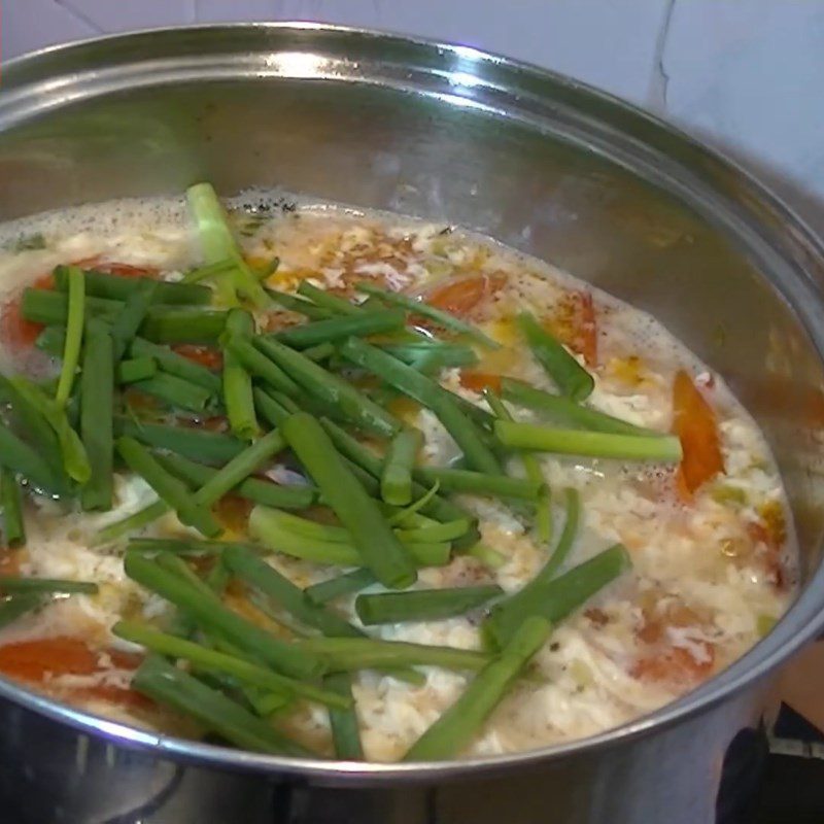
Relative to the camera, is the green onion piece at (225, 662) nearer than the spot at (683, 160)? yes
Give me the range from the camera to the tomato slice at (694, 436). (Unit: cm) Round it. 54 cm
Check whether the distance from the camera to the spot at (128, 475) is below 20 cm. no
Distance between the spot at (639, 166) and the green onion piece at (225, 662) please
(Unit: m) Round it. 0.20 m
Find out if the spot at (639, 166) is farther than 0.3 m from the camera yes
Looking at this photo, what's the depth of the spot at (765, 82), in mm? 534 mm
